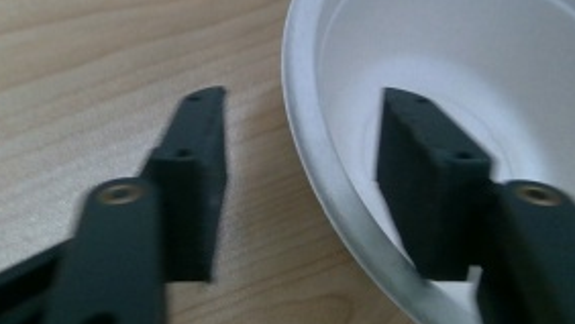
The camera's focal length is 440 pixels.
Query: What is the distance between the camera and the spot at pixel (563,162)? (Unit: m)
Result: 0.158
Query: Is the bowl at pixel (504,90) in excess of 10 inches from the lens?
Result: nope
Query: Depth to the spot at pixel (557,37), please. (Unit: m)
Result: 0.151
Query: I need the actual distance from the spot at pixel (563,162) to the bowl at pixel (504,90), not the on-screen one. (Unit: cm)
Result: 3.2
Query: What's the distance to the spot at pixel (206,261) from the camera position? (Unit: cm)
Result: 8.3
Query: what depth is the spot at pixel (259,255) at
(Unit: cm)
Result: 12.9
